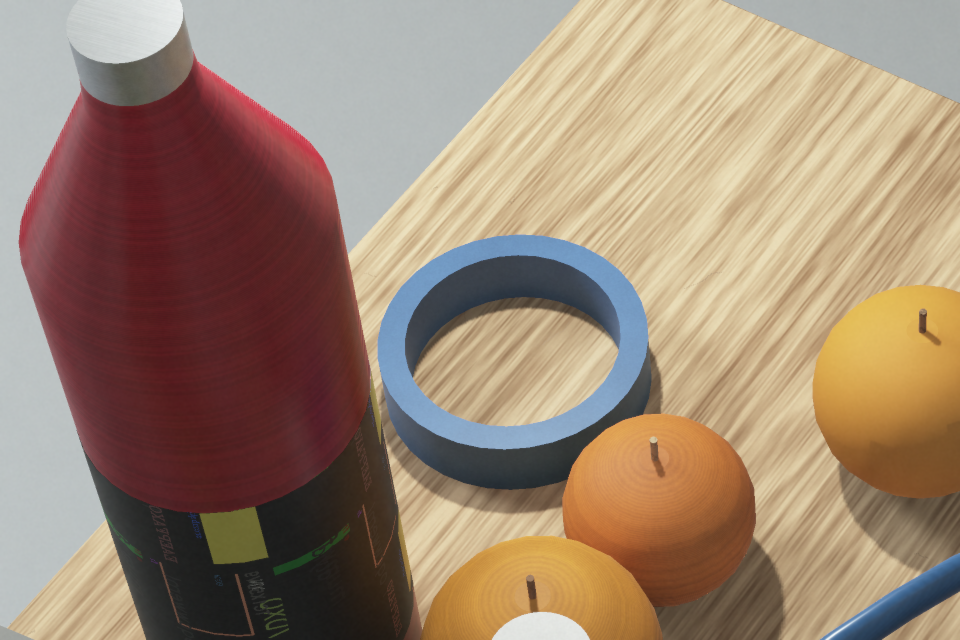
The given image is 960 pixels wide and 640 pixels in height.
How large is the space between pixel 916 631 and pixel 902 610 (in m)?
0.365

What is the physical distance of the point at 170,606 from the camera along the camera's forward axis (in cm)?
90.6

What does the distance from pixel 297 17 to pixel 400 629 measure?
1.351 metres

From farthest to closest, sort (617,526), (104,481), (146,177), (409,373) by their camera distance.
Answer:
1. (409,373)
2. (617,526)
3. (104,481)
4. (146,177)

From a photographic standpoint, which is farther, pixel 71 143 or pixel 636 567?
pixel 636 567

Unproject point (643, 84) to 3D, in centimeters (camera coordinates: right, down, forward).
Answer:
(6.3, -9.1, 115.6)

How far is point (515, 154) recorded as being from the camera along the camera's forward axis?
1.139 m

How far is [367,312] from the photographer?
3.603ft

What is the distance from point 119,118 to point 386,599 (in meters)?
0.225

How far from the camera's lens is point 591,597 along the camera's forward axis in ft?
3.053

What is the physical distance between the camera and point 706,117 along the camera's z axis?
3.747 ft

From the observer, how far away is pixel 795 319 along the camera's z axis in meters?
1.078

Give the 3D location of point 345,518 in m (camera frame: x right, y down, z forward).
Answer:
(-0.040, 0.059, 0.886)

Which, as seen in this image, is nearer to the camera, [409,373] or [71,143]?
[71,143]

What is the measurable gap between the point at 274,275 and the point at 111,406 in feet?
0.213

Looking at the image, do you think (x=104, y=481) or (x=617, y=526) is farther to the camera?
(x=617, y=526)

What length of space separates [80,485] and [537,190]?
3.085 ft

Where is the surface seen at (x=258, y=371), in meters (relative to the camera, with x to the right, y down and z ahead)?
(-0.060, 0.014, 0.814)

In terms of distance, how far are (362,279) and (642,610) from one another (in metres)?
0.219

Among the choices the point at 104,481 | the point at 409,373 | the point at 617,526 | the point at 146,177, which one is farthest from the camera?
the point at 409,373

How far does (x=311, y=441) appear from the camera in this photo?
2.787ft

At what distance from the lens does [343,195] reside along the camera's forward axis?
2.146 meters

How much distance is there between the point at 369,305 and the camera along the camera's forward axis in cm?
110.0
